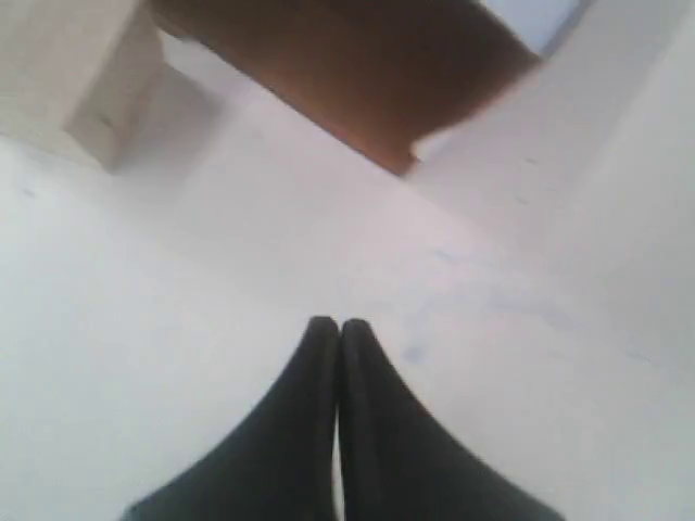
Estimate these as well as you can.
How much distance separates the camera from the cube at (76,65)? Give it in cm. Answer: 19.4 centimeters
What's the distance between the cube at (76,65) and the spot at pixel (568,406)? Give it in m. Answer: 0.259 meters
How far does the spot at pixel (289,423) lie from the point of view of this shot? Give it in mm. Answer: 85 millimeters
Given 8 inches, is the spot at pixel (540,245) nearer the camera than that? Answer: No
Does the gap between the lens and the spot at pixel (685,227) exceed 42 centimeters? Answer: No
